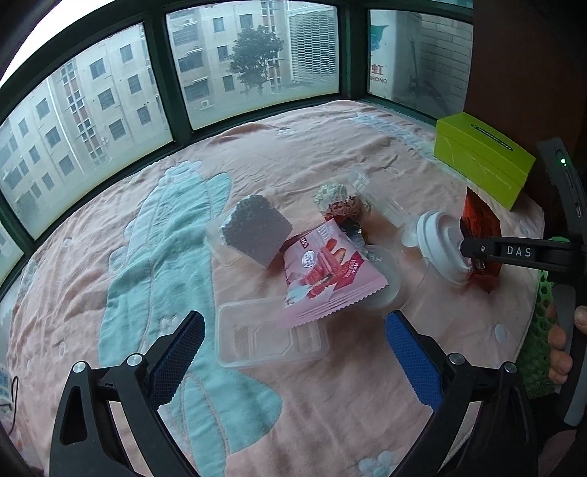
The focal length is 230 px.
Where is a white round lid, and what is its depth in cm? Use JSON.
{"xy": [441, 237], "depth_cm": 19.1}
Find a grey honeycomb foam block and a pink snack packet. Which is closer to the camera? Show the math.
Grey honeycomb foam block: at (255, 229), depth ≈ 22.5 cm
Pink snack packet: at (329, 275), depth ≈ 16.3 cm
Compare the depths: 16.3 < 22.5
Answer: pink snack packet
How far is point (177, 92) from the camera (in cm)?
40.4
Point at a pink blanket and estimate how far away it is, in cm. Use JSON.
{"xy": [351, 416], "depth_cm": 13.9}
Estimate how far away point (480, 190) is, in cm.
30.2
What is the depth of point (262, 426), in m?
0.139
